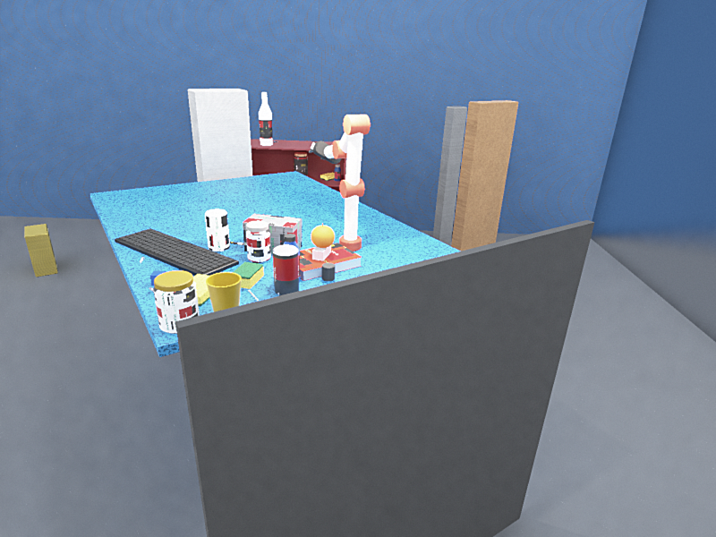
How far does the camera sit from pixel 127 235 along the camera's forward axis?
1546 millimetres

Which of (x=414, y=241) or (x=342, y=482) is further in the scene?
(x=414, y=241)

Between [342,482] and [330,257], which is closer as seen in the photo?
[342,482]

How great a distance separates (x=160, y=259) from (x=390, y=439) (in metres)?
0.851

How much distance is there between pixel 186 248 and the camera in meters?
1.468

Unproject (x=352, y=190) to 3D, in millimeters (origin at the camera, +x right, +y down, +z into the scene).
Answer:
(-18, -238, 1448)

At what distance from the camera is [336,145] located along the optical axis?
1.500 m

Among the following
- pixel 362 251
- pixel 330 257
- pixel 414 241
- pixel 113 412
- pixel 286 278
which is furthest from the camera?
pixel 113 412

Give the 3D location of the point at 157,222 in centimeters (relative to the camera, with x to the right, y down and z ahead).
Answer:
(-72.5, -16.6, 172.0)

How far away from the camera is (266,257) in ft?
4.677

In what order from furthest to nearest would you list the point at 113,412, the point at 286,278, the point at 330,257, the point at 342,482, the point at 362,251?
the point at 113,412
the point at 362,251
the point at 330,257
the point at 286,278
the point at 342,482

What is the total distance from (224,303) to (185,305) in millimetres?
86

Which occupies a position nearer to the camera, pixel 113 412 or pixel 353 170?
pixel 353 170

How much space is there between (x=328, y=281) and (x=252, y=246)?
0.259 metres

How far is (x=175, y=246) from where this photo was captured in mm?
1478

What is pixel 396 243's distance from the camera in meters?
1.606

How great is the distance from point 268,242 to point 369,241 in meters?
0.364

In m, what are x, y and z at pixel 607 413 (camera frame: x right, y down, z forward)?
(1.090, 0.636, 2.084)

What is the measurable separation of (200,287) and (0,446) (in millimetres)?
1290

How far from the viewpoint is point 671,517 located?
1621 mm

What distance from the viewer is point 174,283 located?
3.368ft

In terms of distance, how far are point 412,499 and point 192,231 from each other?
110.1 cm

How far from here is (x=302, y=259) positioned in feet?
4.538
